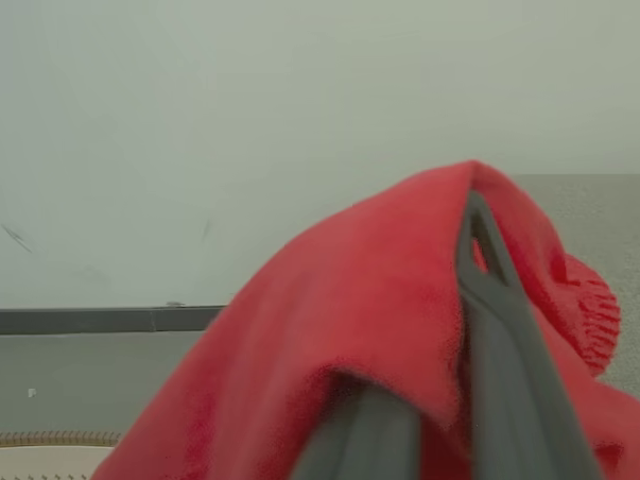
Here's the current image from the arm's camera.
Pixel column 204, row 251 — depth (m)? Looks like 0.789 meters.
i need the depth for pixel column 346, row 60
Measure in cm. Looks like 59.9 centimeters.
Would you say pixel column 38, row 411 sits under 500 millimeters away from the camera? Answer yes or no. No.
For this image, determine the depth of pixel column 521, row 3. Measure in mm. About 533 millimeters.
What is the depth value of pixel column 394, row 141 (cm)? About 65.4 centimeters from the camera.
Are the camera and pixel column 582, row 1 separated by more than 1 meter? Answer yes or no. No.
